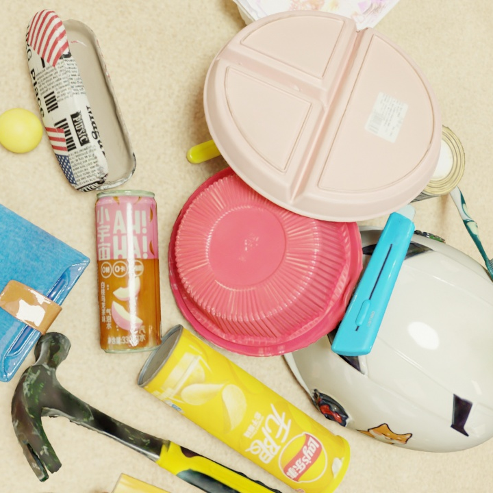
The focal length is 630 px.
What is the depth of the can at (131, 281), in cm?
58.6
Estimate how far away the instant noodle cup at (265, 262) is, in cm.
57.5
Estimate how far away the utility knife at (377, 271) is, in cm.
56.6
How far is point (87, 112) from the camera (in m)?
0.528
